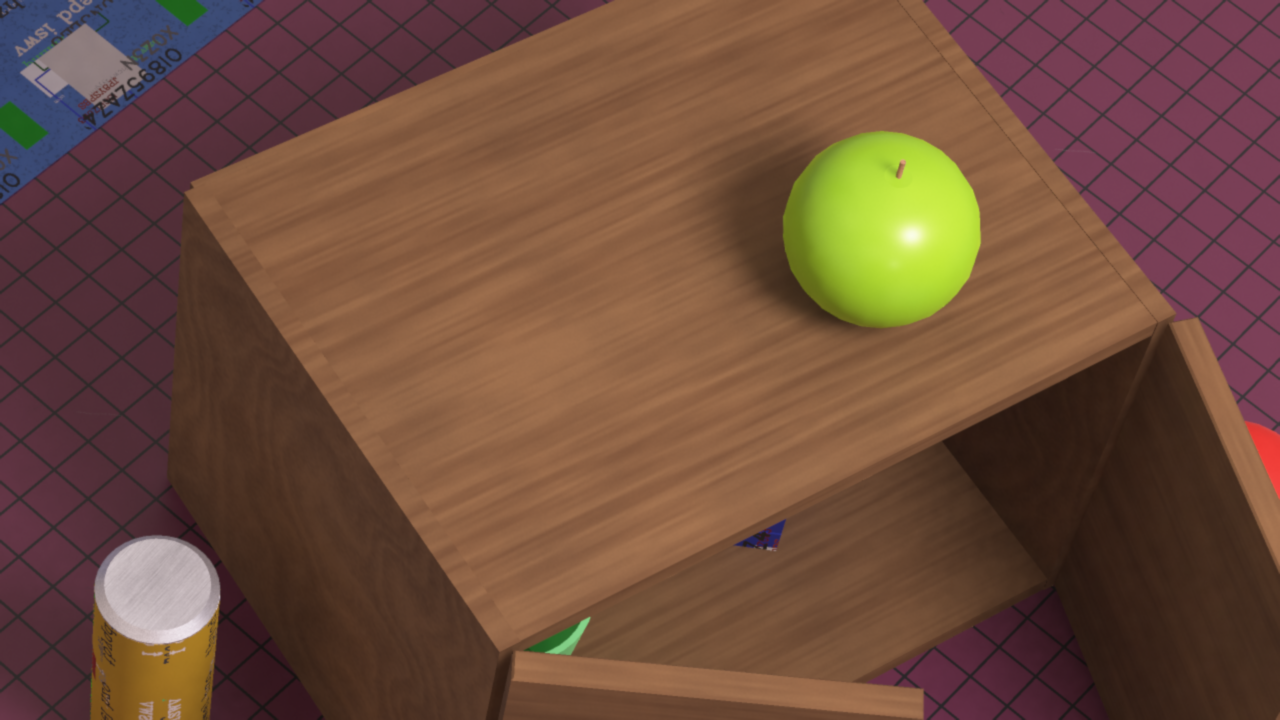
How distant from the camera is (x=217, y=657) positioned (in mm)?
1810

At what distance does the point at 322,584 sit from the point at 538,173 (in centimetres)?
20.3

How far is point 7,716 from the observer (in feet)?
5.839

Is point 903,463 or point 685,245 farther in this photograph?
point 903,463

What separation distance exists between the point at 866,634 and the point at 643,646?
106 mm

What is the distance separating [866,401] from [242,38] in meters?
0.494

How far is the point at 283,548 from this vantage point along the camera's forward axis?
68.94 inches

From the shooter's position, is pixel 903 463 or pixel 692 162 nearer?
pixel 692 162

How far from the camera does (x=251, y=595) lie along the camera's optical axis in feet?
5.972

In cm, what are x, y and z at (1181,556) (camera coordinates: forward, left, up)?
(173.4, -23.8, -8.6)

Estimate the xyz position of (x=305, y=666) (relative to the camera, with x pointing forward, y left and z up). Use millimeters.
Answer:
(1794, 152, -139)

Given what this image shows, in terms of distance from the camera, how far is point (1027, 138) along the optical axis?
174.5 centimetres

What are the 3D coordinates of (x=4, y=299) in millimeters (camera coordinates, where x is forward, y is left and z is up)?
(1902, 306, 29)

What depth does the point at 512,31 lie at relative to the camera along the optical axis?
6.672 ft

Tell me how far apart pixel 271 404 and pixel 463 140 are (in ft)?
0.462

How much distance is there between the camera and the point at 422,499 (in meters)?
1.601

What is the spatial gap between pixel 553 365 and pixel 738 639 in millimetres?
246

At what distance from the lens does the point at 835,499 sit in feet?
6.200

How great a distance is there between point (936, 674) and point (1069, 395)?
15.7 cm

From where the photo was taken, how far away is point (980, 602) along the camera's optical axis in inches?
73.56

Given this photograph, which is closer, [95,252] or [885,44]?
[885,44]
